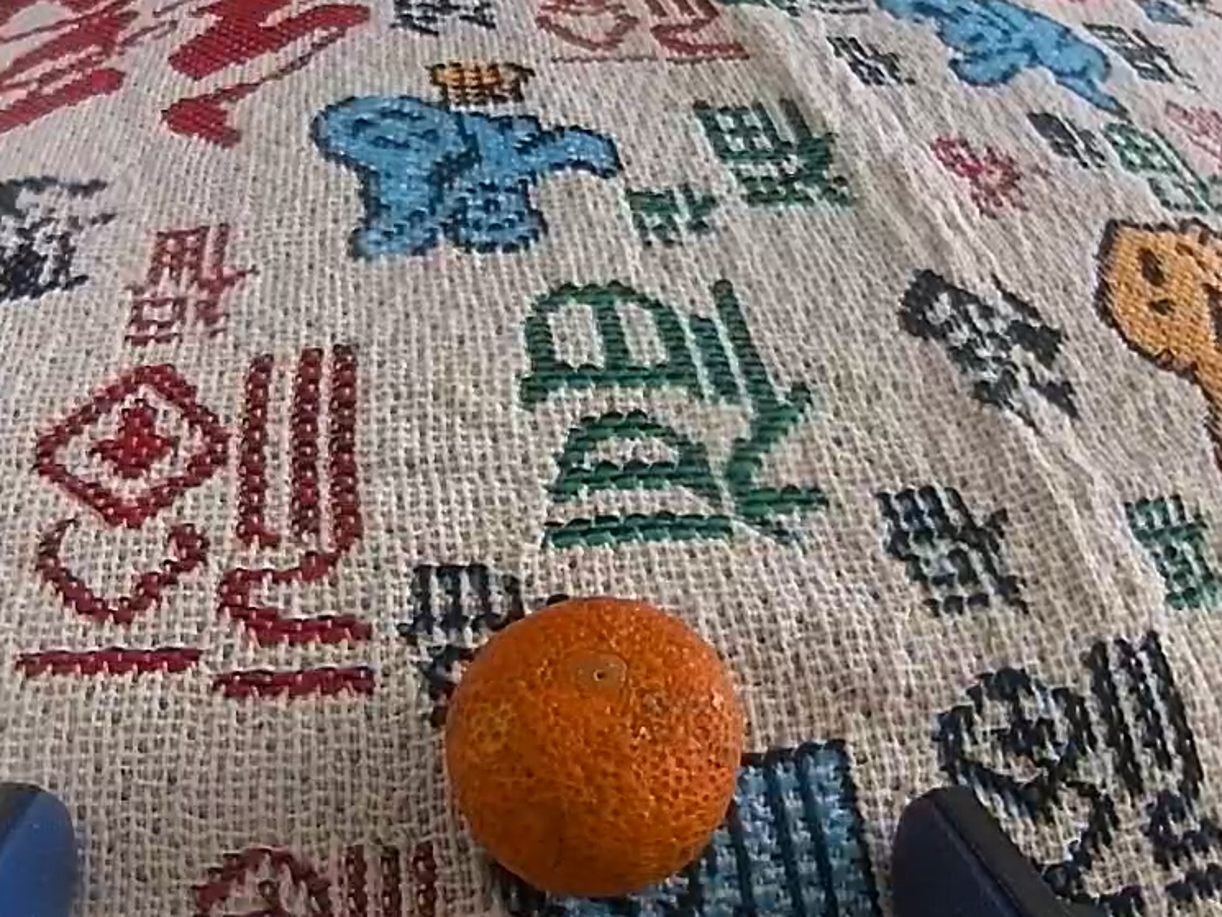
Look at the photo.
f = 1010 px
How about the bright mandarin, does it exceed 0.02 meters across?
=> Yep.
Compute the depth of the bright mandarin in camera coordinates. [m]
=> About 0.098 meters.
